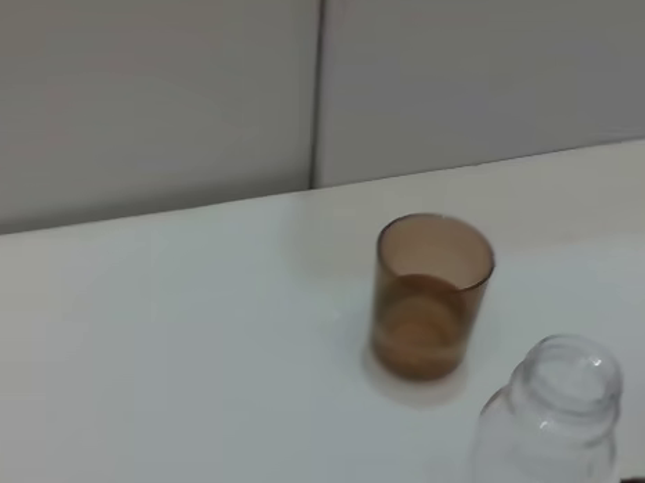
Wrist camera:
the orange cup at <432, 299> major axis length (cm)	10.0
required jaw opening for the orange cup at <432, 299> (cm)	6.0
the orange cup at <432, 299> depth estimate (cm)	45.9
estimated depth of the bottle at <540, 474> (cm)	35.3
